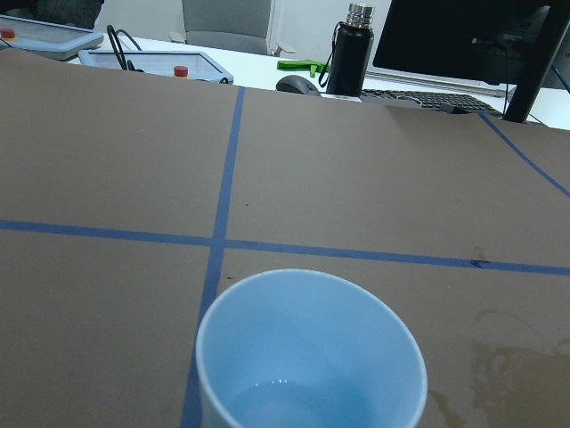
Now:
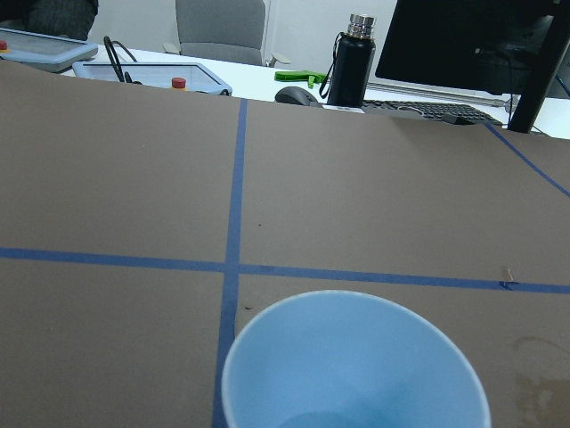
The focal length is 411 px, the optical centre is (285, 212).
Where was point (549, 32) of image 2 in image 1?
[545, 23]
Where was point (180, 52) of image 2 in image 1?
[185, 40]
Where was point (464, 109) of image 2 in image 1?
[465, 99]
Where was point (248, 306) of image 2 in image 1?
[230, 276]
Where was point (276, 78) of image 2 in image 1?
[279, 67]
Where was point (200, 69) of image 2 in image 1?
[203, 57]
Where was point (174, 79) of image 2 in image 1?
[176, 68]
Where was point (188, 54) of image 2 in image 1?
[193, 43]
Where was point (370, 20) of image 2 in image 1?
[369, 9]
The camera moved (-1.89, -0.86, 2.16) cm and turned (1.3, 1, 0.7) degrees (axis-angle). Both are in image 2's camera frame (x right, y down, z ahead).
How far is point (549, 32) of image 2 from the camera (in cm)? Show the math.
Same point in image 1: (545, 23)
Lens distortion: small
With the camera's turn undone = (545, 23) rotated by (-1.3, -1, -0.7) degrees = (530, 33)
Shift in x = 530 - 549 = -19 px
Pixels from centre = 530 - 285 = 245 px
Depth = (focal length × move right - pixels from centre × move ahead) / shift = (411 × (-1.89) - 245 × 2.16) / (-19) = (-776.79 - 529.2) / (-19) = -1305.99 / (-19) = 68.7 cm
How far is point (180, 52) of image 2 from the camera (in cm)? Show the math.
Same point in image 1: (185, 40)
Lens distortion: small
With the camera's turn undone = (185, 40) rotated by (-1.3, -1, -0.7) degrees = (176, 51)
Shift in x = 176 - 180 = -4 px, too small to triangulate
Depth by eye ≈ 197.3 cm
